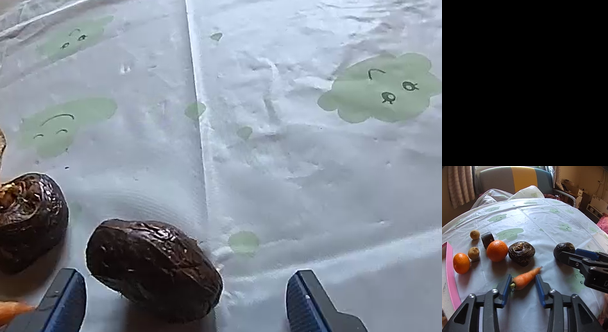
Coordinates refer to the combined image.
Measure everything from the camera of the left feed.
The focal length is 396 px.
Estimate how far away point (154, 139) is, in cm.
19.3
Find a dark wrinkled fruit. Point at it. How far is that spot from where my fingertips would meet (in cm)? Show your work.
Where the fingertips would meet: at (188, 280), depth ≈ 12.9 cm
Dark wrinkled fruit: at (153, 279), depth ≈ 11.4 cm
Forward = object depth - fingertip depth = 11.4 - 12.9 = -1.5 cm
Right of the fingertips ≈ -1.0 cm
Down from the fingertips ≈ -0.5 cm
Total distance = √(forward² + right² + down²) = √((-1.5)² + (-1.0)² + (-0.5)²) = 1.9 cm
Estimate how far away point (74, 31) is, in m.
0.293
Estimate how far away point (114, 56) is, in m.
0.251
